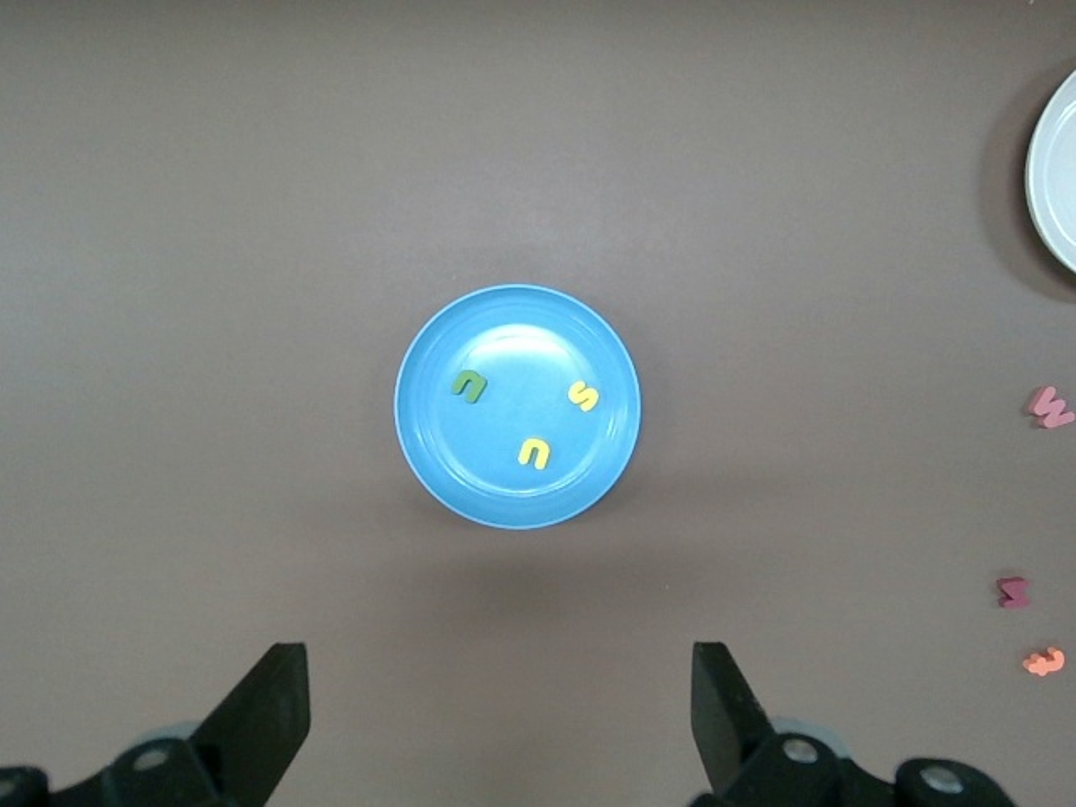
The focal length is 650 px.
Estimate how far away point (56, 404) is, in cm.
55.5
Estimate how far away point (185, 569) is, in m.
0.568
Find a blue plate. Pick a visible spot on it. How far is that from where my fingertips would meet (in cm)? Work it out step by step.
Where the fingertips would meet: pixel (502, 657), depth ≈ 16.4 cm
Blue plate: pixel (516, 385), depth ≈ 54.4 cm
Forward = object depth - fingertip depth = 54.4 - 16.4 = 38.0 cm
Right of the fingertips ≈ -1.2 cm
Down from the fingertips ≈ -8.3 cm
Straight-line distance = √(forward² + right² + down²) = √(38.0² + (-1.2)² + (-8.3)²) = 38.9 cm
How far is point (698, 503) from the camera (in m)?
0.555
